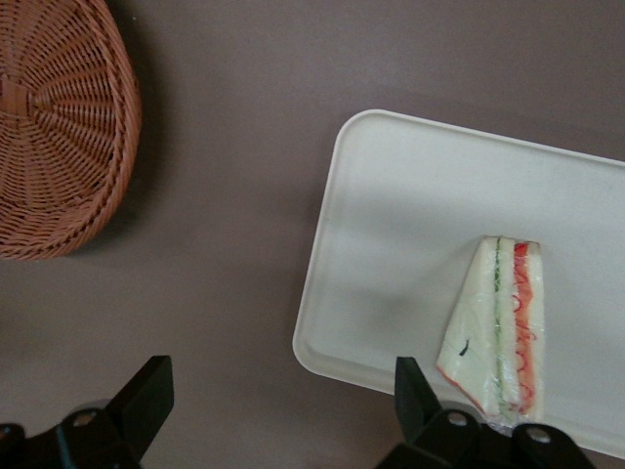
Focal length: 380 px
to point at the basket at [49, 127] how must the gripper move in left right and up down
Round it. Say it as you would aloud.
twenty-four centimetres to the left, then thirteen centimetres up

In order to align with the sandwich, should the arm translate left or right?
right

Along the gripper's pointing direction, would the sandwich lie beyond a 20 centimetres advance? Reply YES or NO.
NO

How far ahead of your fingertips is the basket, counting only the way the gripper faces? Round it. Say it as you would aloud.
twenty-two centimetres

